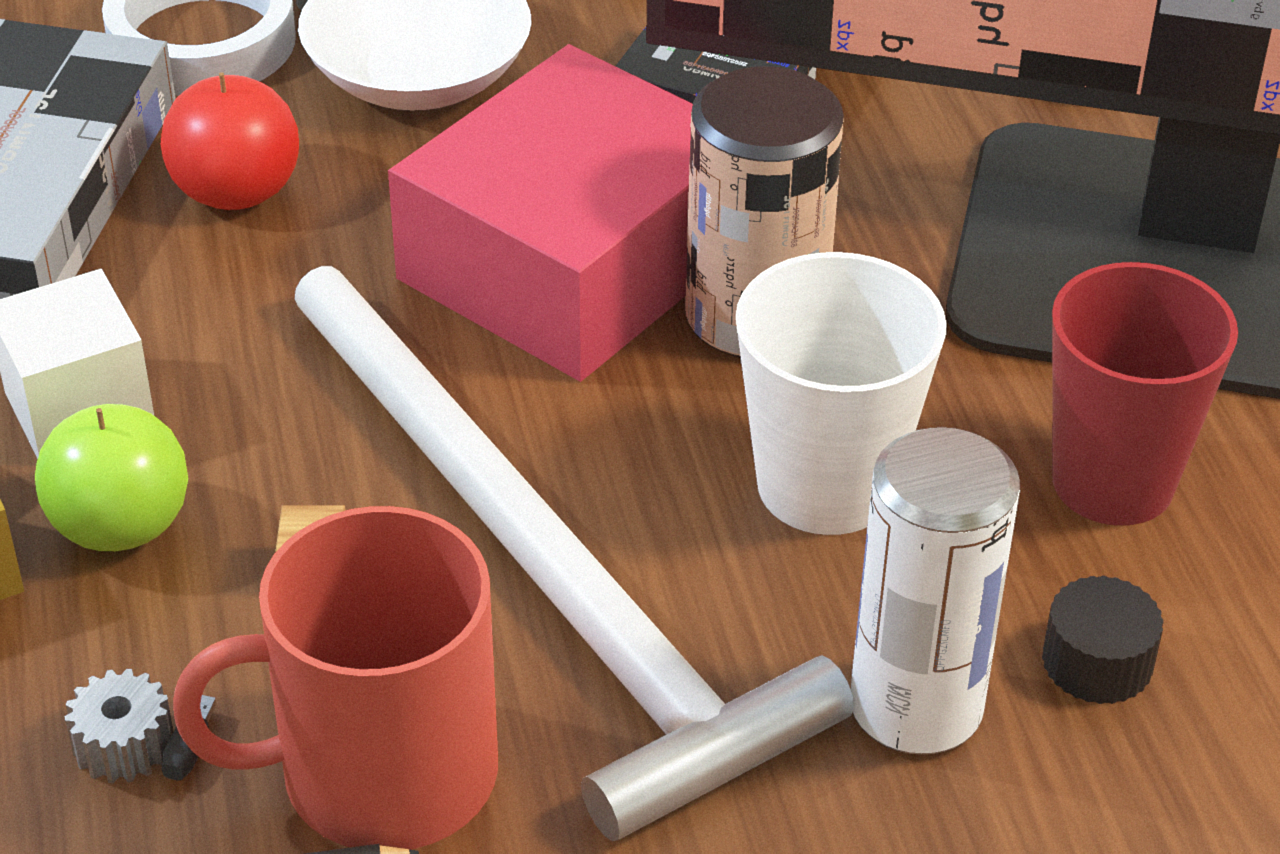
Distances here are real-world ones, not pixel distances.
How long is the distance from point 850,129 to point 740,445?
0.24m

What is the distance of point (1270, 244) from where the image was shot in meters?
1.20

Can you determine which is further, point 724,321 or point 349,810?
point 724,321

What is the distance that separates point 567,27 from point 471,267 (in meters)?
0.24

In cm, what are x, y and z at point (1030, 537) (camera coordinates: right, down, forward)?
(16.6, 4.7, 107.1)

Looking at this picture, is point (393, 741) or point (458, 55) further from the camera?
point (458, 55)

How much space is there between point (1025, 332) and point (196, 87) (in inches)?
16.11

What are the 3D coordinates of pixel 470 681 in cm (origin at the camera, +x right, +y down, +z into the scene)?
(-6.1, 9.2, 91.0)

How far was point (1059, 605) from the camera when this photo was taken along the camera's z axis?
39.64 inches

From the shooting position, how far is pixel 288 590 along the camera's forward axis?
93.4cm

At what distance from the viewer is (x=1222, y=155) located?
116.0cm

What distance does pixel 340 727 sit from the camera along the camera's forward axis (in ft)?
2.96

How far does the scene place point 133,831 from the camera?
956 millimetres

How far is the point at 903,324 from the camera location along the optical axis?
41.67 inches

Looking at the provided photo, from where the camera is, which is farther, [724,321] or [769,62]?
[769,62]

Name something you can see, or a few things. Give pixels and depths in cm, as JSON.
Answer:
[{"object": "mug", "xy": [369, 725], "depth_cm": 89.8}]

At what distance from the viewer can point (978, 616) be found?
0.93 meters

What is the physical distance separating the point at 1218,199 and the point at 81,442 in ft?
1.75
